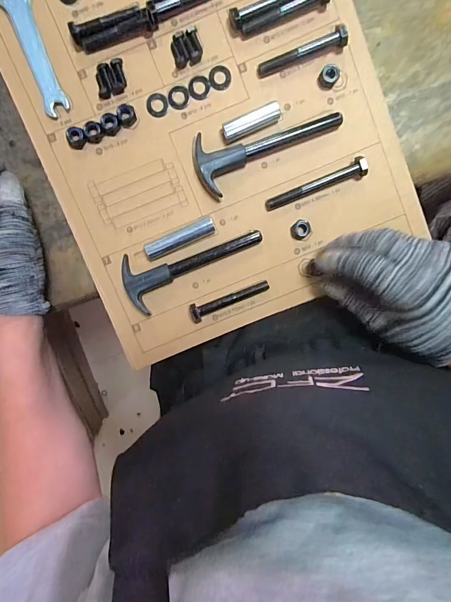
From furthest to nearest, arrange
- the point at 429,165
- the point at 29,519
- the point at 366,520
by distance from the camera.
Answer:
the point at 429,165
the point at 29,519
the point at 366,520

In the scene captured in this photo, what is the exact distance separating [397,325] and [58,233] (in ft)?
1.015

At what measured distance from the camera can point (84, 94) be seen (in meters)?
0.312

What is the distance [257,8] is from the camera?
29.6cm

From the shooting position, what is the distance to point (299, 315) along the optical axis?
13.46 inches

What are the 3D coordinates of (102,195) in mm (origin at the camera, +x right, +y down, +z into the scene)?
(-112, -96, 321)

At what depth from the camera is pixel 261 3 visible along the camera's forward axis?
0.297 meters

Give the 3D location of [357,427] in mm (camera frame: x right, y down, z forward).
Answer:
(75, 72, 202)

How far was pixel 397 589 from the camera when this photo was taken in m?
0.152

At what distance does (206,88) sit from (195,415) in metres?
0.274

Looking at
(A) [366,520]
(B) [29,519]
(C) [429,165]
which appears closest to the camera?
(A) [366,520]

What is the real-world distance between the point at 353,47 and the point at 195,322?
0.908 ft

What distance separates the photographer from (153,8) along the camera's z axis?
0.971ft

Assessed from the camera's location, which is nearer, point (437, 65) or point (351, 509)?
point (351, 509)

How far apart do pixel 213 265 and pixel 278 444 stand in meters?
0.181

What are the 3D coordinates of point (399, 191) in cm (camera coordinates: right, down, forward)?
(15.7, -9.9, 31.9)

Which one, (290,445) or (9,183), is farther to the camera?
(9,183)

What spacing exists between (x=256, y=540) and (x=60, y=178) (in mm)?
315

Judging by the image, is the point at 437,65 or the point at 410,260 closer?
the point at 410,260

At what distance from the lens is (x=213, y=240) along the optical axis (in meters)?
0.327

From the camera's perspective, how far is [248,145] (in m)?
0.315

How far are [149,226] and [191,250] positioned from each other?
0.143 ft

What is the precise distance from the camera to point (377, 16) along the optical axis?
0.313 meters
